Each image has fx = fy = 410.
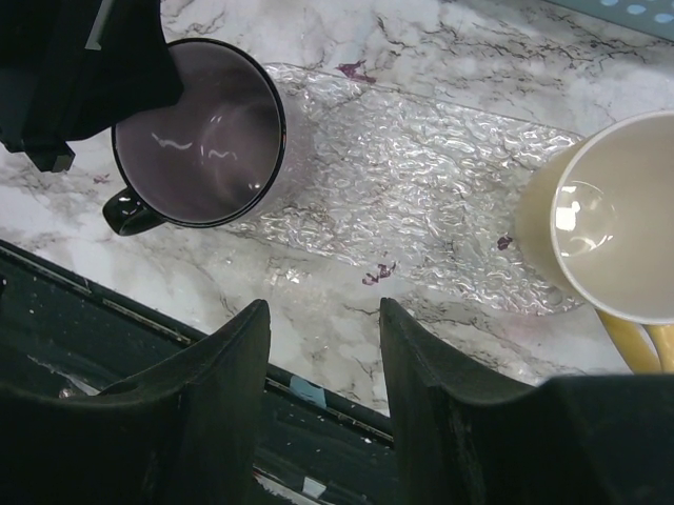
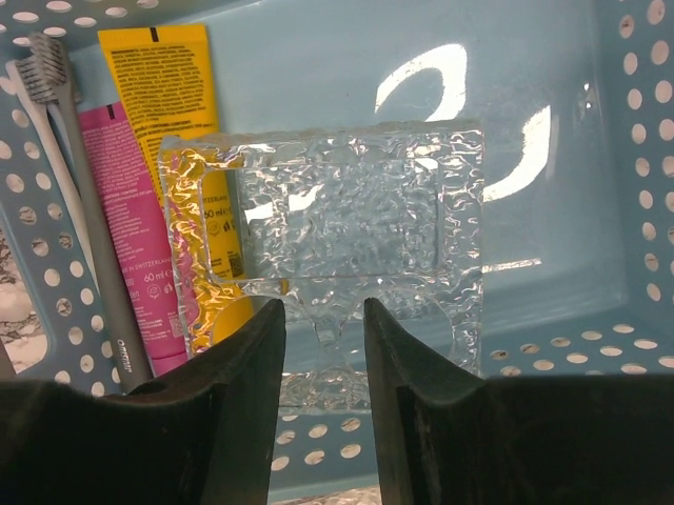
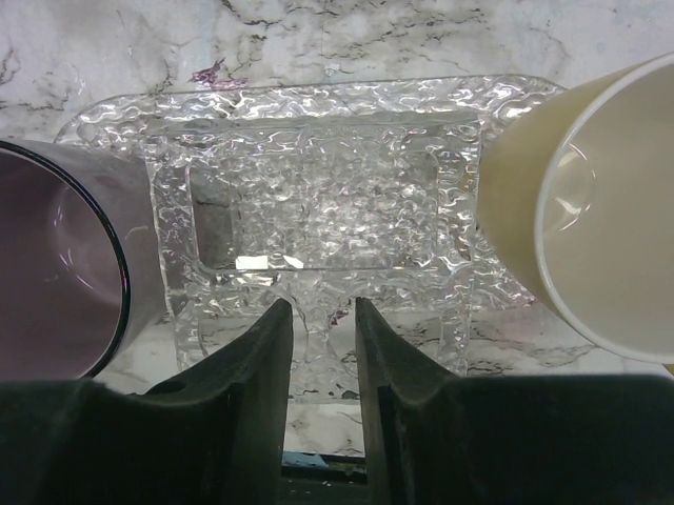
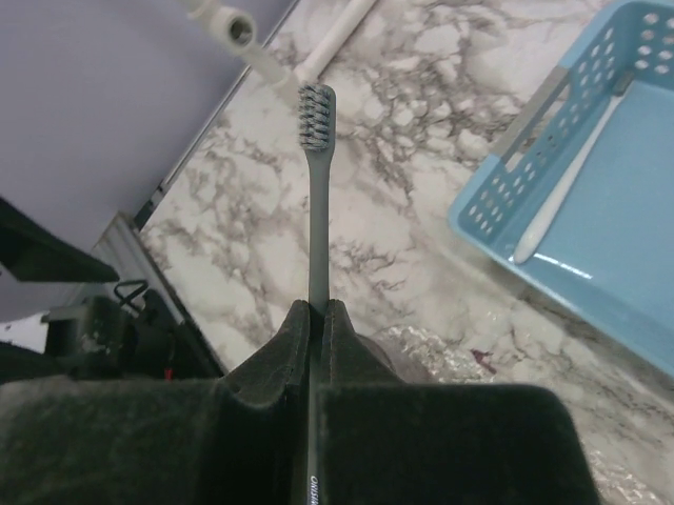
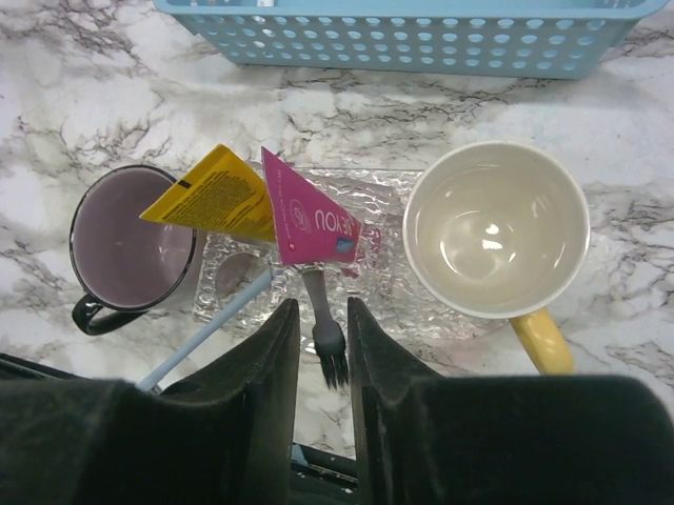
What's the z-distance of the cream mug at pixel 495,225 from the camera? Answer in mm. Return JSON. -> {"result_mm": 278}
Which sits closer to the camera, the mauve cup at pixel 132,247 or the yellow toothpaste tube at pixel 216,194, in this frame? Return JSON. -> {"result": "yellow toothpaste tube"}
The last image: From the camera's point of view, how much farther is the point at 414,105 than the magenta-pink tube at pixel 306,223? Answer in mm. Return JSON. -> {"result_mm": 124}
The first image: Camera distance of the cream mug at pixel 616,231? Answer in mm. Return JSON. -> {"result_mm": 251}
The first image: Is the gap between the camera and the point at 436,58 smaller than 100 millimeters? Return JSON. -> {"result": false}
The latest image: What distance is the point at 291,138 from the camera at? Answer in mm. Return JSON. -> {"result_mm": 323}
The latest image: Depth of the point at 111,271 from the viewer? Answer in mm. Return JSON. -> {"result_mm": 273}
